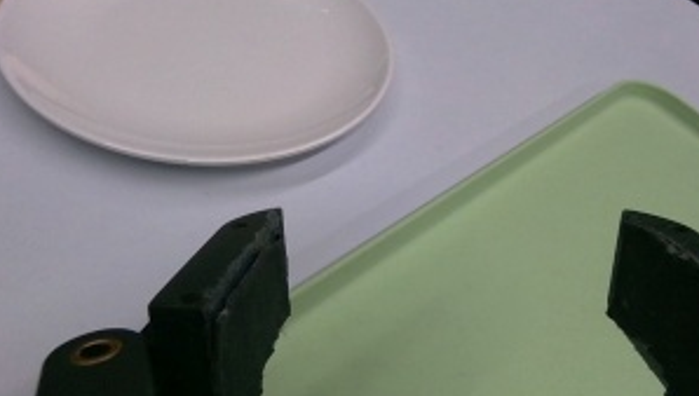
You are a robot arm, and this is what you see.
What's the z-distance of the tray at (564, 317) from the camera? approximately 22.8 centimetres
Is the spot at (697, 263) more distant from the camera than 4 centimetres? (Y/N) Y
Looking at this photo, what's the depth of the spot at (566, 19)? approximately 41.4 centimetres
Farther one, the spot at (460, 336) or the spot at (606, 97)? the spot at (606, 97)
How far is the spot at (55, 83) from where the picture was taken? approximately 27.7 centimetres
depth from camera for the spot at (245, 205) approximately 24.9 centimetres
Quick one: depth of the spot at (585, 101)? approximately 34.6 centimetres
